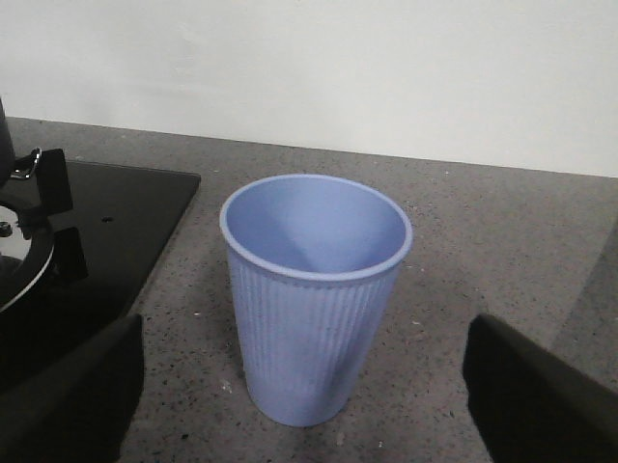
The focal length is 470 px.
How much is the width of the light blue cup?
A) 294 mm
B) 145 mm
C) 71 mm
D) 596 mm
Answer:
C)
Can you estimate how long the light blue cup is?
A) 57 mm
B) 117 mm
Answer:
B)
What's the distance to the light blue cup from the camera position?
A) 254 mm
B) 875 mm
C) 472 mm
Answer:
A)
